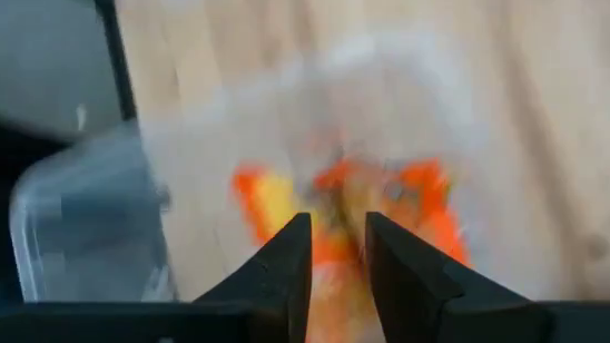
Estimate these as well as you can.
Camera-to-spot at (x=428, y=31) range?

approximately 26.4 centimeters

In the actual world, the spot at (x=155, y=198) is how far from the spot at (x=22, y=239)?

approximately 15.0 centimeters

How far is the spot at (x=22, y=239) from me, looking through this camera?

approximately 20.7 centimeters

If you measured straight from the spot at (x=112, y=243) to the spot at (x=291, y=152) with a ruler, what would you get?

approximately 22.0 centimeters

I need to know which is nearer the camera, the spot at (x=529, y=180) or the spot at (x=112, y=243).

the spot at (x=529, y=180)

